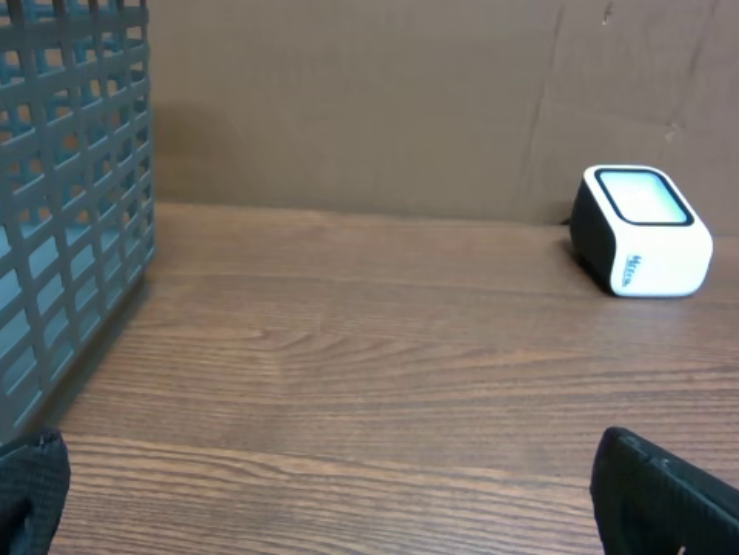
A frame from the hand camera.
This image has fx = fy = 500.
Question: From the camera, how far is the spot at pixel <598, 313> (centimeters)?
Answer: Its depth is about 45.9 cm.

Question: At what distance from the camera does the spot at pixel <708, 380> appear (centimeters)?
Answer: It's about 39.1 cm away.

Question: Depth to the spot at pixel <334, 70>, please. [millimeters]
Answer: Close to 551 mm.

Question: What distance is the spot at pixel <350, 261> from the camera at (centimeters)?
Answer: Its depth is about 51.3 cm.

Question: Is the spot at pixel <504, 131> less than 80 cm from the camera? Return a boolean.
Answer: true

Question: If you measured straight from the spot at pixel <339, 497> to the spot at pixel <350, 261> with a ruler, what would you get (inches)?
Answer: Roughly 10.9 in in a straight line.

